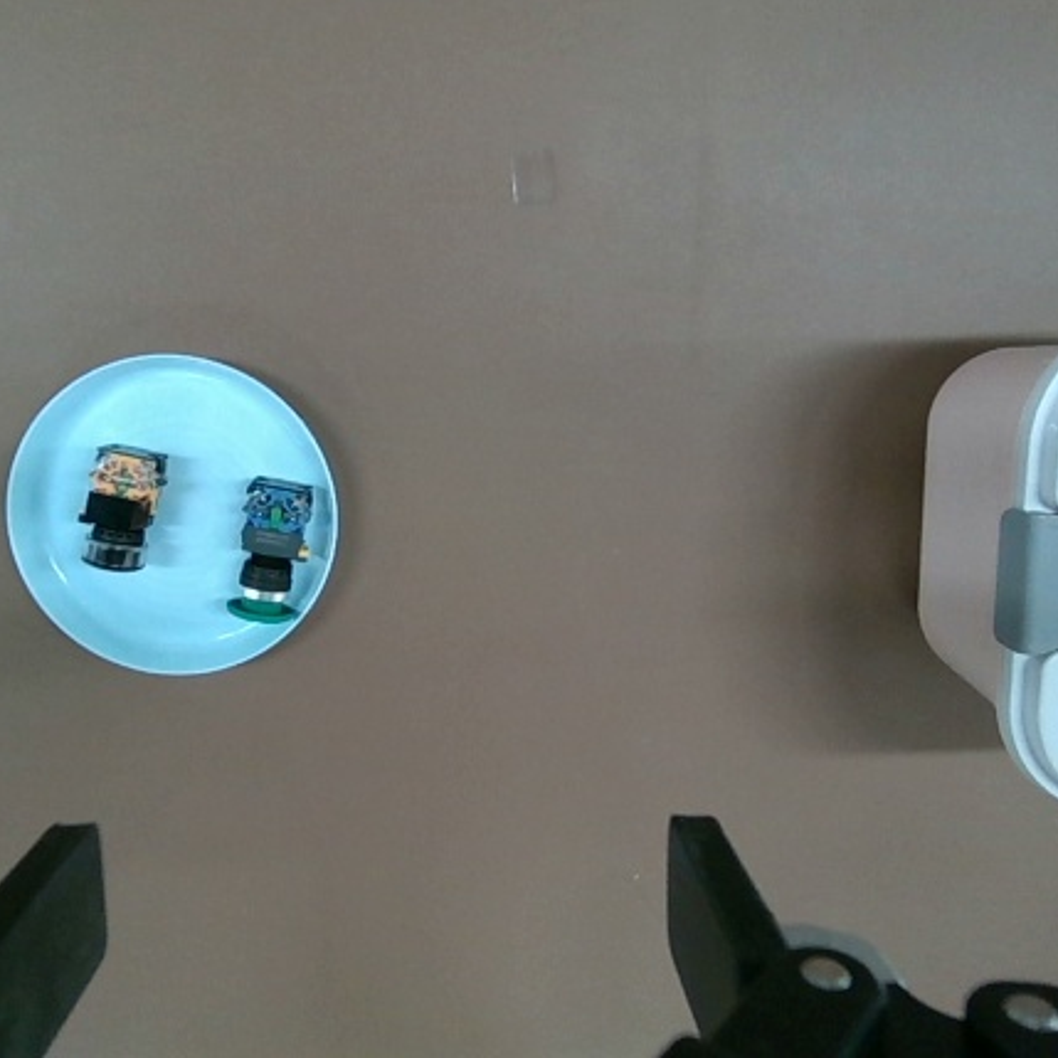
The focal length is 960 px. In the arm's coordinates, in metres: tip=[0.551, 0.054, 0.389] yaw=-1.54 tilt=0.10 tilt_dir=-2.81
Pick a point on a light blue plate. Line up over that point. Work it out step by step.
Light blue plate: pixel (161, 620)
Going straight down, the gripper lands at: (414, 462)
Offset right in the picture ~ -0.152 m
Offset up in the picture ~ -0.089 m
Picture right, in the arm's axes = (cos(yaw), sin(yaw)) = (cos(-1.54), sin(-1.54)) = (0.031, -1.000)
Picture up, in the arm's axes = (-sin(yaw), cos(yaw)) = (1.000, 0.031)
Move = offset right * picture right + offset up * picture up = -0.152 * (0.031, -1.000) + (-0.089) * (1.000, 0.031) = (-0.094, 0.149) m
Goal = tip + move = (0.551, 0.054) + (-0.094, 0.149) = (0.457, 0.203) m
Length of the move = sqrt((-0.094)**2 + 0.149**2) = 0.176 m
Lined up before the move (within 0.02 m)? 0.176 >= 0.02, so no
